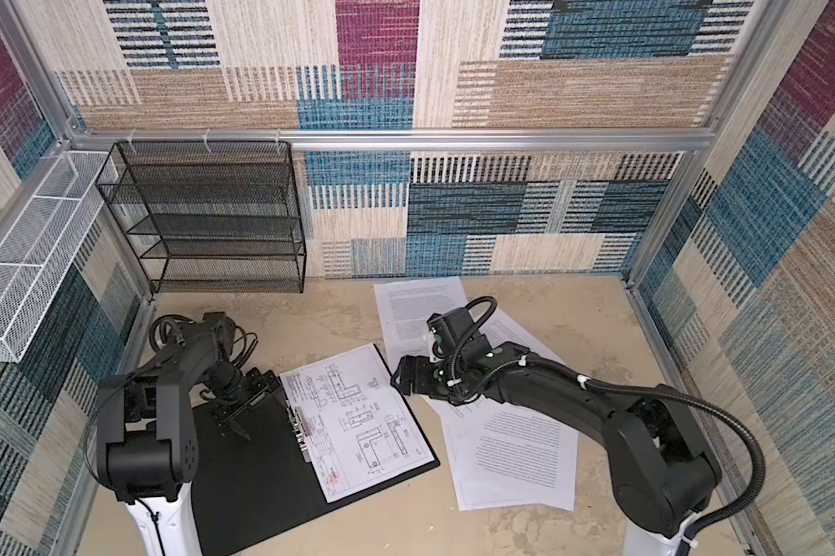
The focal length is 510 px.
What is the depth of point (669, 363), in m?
1.130
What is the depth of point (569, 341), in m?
1.122
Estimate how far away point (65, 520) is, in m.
0.932
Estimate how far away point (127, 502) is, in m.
0.568
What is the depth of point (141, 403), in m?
0.592
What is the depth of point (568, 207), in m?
1.131
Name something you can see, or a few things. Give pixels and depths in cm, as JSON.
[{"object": "black wire shelf rack", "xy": [200, 217], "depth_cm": 113.1}]
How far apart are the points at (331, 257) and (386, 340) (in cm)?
25.6
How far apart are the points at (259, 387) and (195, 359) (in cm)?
22.3
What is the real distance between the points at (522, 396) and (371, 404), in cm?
41.0
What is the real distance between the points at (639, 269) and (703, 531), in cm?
84.9
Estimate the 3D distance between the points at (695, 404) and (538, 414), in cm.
53.2
